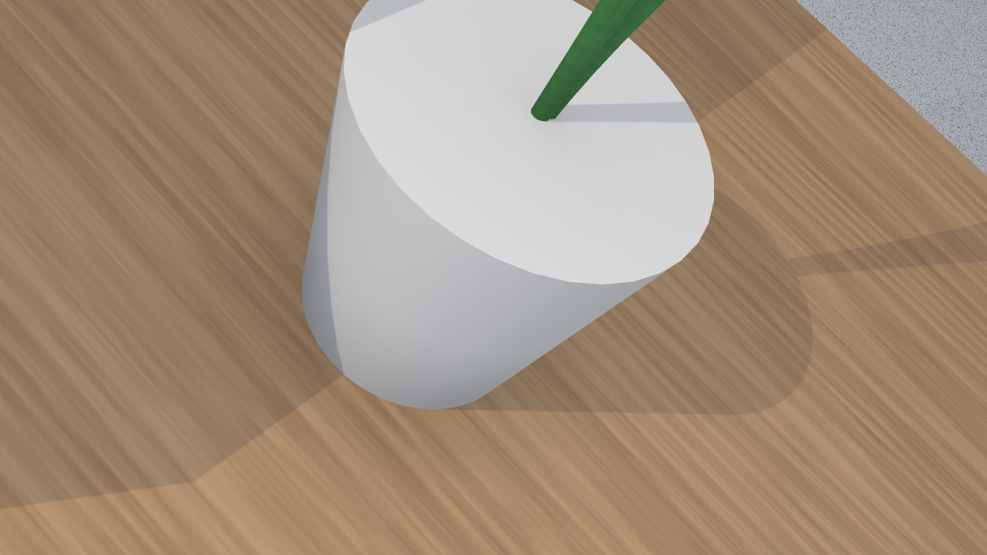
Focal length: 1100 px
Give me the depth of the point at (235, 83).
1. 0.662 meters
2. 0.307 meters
2
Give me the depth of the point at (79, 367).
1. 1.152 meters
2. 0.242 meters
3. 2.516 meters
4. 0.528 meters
2
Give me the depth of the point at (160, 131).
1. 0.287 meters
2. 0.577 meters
1
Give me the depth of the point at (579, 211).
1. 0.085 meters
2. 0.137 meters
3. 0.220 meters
3
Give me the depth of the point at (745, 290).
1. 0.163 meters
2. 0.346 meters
2
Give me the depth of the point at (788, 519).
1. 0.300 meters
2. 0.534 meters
1
